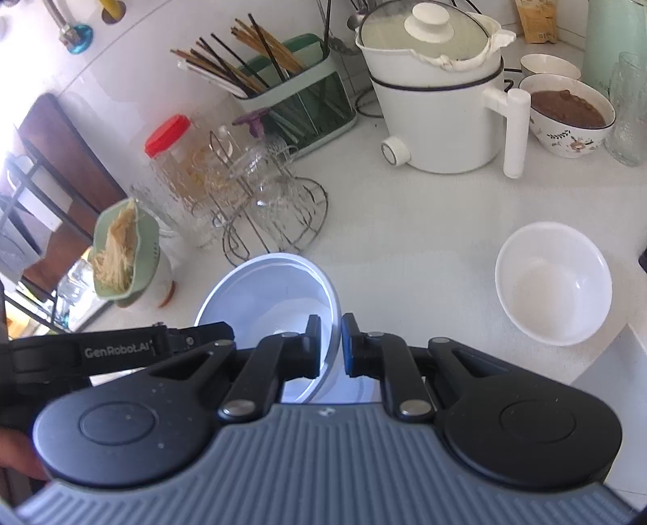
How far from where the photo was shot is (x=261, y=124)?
1.273 ft

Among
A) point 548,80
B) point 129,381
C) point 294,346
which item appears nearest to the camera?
point 129,381

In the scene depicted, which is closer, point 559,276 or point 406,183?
point 559,276

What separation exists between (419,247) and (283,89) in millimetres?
296

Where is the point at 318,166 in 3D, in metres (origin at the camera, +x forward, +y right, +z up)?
(0.463, -0.014, 0.130)

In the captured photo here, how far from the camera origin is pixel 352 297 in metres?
0.315

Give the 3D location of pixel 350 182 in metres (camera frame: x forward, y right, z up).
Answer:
(0.416, 0.032, 0.093)

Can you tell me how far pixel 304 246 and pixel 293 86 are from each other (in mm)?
240

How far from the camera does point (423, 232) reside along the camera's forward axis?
32.9cm

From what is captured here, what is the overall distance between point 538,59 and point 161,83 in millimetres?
667

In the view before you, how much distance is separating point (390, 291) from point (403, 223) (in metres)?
0.088

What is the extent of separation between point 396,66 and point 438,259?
0.679 feet

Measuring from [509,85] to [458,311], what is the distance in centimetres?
39.8

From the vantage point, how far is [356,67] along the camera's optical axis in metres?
0.493

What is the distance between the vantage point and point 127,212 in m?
0.320

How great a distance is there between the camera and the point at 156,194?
0.373 metres

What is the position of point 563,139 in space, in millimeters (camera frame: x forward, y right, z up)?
(264, 291, 134)

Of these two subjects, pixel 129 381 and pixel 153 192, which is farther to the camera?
pixel 153 192

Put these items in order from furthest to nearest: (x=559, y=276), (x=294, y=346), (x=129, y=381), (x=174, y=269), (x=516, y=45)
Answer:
(x=516, y=45), (x=174, y=269), (x=559, y=276), (x=294, y=346), (x=129, y=381)

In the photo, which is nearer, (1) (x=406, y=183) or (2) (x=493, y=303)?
(2) (x=493, y=303)

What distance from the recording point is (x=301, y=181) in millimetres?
454

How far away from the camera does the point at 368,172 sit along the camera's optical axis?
16.34 inches

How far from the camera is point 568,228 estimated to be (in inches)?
8.43
